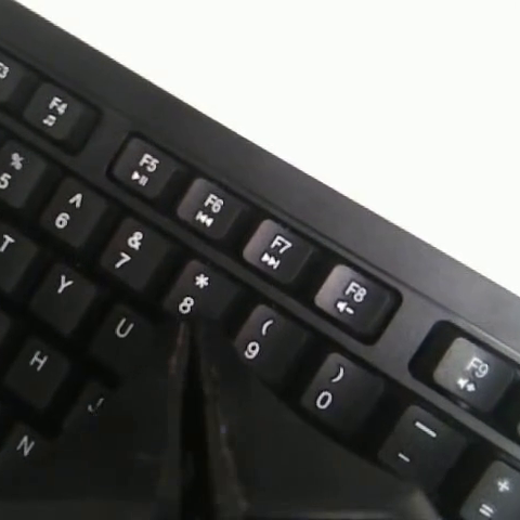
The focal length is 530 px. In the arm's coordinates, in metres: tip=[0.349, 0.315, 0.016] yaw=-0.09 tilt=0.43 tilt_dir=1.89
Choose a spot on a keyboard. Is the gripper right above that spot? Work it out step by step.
Keyboard: at (39, 206)
Spot straight below the gripper: (194, 382)
Gap right in the image ≈ -0.041 m
Gap up in the image ≈ 0.042 m
Image right, in the arm's axes = (cos(yaw), sin(yaw)) = (cos(-0.09), sin(-0.09)) = (0.996, -0.090)
Image up, in the arm's axes = (-sin(yaw), cos(yaw)) = (0.090, 0.996)
Move = gap right * image right + gap up * image up = -0.041 * (0.996, -0.090) + 0.042 * (0.090, 0.996) = (-0.037, 0.046) m
Goal = tip + move = (0.349, 0.315) + (-0.037, 0.046) = (0.312, 0.361) m
Length of the move = sqrt((-0.037)^2 + 0.046^2) = 0.059 m
Lined up (within 0.02 m)? 0.059 >= 0.02, so no
